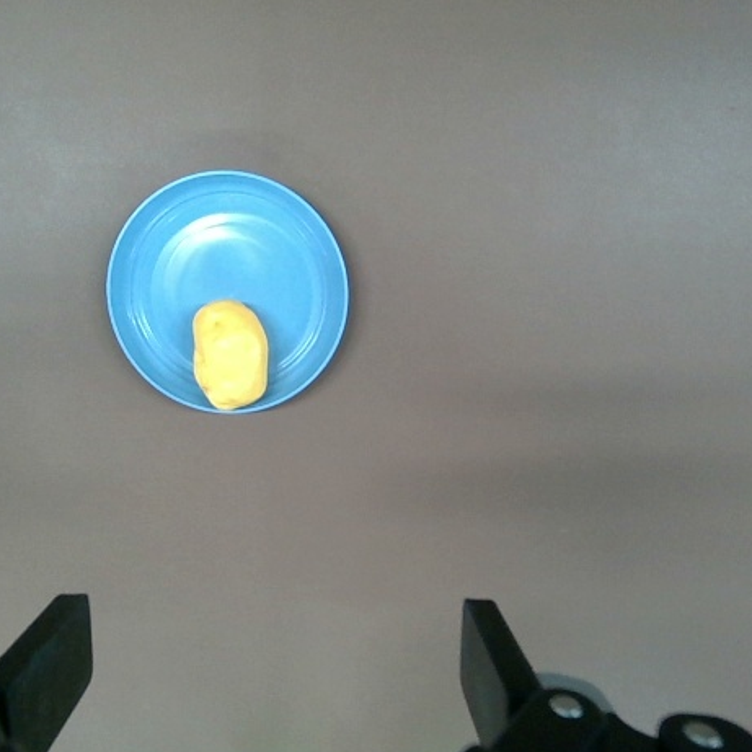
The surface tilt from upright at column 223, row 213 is 81°.
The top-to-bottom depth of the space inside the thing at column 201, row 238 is 0.017 meters.
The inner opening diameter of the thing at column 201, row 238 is 0.189 meters.
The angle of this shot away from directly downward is 12°.
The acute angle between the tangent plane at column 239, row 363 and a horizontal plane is 14°.
